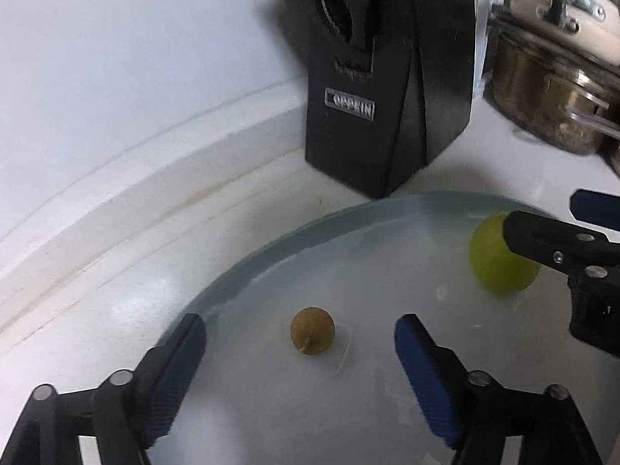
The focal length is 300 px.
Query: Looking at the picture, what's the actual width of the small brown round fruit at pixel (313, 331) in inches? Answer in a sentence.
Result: A gripper closing on the small brown round fruit at pixel (313, 331) needs an opening of about 0.9 inches.
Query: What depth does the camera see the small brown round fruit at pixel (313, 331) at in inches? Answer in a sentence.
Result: The small brown round fruit at pixel (313, 331) is at a depth of 5.4 inches.
